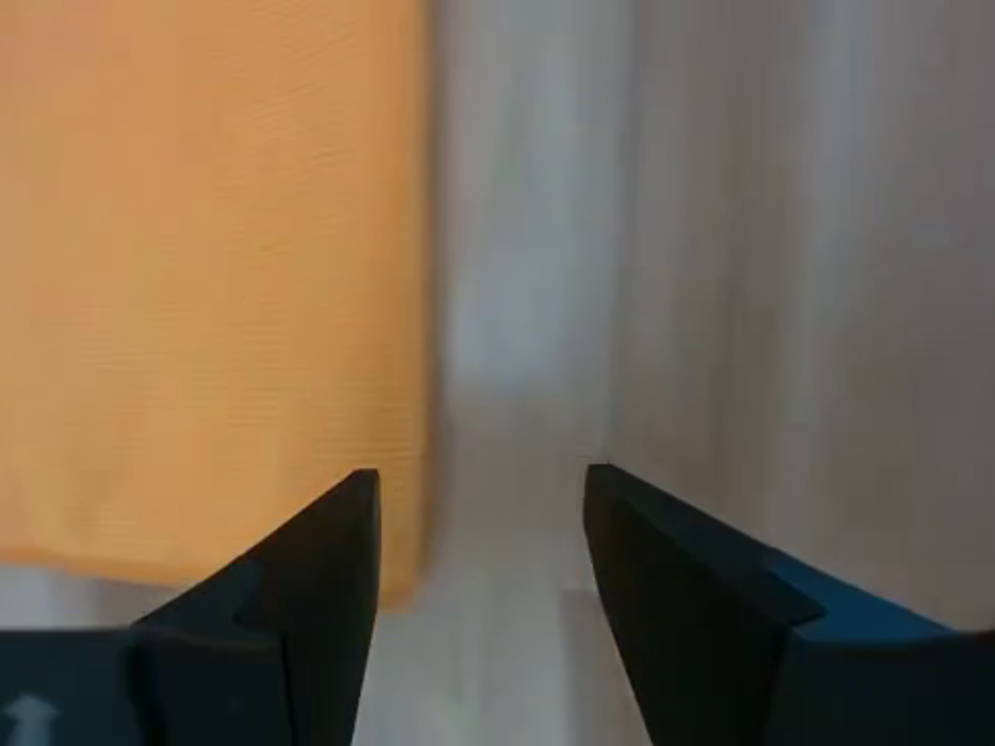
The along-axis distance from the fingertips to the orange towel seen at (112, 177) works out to 74 millimetres.
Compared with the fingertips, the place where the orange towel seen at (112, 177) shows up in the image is higher.
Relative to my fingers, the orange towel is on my left.
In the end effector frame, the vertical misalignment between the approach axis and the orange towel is 46 millimetres up.
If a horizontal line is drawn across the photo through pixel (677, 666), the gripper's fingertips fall above it.
